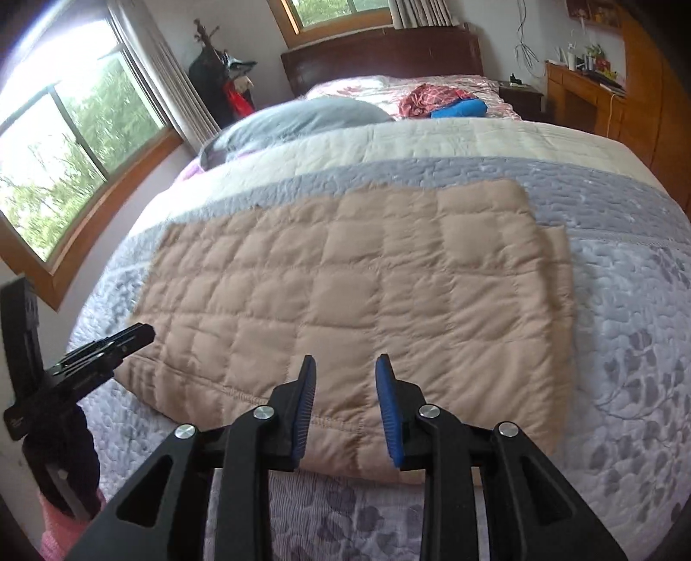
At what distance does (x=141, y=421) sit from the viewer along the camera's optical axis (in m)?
0.234

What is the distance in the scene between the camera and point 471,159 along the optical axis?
0.319 m

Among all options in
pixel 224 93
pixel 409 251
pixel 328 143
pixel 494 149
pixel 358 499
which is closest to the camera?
pixel 358 499

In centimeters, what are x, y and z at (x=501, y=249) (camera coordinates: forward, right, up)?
(18.9, 12.8, 3.7)

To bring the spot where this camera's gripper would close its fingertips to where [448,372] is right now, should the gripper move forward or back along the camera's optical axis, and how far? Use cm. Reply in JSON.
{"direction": "forward", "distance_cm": 2.4}

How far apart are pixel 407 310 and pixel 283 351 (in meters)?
0.101

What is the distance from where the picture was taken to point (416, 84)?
4.971 ft

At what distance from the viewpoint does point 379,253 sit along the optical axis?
0.226 m

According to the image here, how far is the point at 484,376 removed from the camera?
0.141 m

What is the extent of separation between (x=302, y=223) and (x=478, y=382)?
226 mm

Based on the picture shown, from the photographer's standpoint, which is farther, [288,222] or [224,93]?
[224,93]

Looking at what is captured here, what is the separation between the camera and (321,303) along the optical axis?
0.715 ft

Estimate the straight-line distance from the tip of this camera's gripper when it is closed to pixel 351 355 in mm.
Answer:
57

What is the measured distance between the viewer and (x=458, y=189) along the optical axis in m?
0.240

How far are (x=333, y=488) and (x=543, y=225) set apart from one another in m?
0.324

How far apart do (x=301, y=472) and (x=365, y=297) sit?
0.495ft

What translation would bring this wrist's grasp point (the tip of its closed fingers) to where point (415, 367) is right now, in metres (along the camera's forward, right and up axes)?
(0.035, 0.044, -0.011)

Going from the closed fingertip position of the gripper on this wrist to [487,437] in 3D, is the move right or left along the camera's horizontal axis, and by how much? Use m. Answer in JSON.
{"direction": "right", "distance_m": 0.044}

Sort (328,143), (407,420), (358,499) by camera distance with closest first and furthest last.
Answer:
1. (407,420)
2. (358,499)
3. (328,143)

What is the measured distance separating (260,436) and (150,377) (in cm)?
25.2

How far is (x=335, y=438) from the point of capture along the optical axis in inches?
6.09

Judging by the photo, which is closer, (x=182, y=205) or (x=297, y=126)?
(x=182, y=205)

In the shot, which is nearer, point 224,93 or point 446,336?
point 446,336

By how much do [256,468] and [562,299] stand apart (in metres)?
0.232

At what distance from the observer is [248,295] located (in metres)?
0.243

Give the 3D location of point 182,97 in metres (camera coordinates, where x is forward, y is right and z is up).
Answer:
(1.210, -1.151, 1.396)

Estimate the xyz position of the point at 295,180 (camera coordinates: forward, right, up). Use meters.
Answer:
(0.412, -0.085, 0.192)
